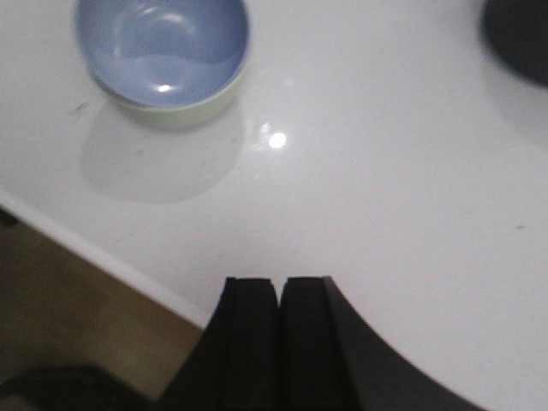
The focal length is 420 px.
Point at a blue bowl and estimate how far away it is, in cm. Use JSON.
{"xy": [166, 55], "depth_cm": 39.1}
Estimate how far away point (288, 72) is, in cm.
41.7
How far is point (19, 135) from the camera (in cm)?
37.0
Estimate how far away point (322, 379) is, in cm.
7.8
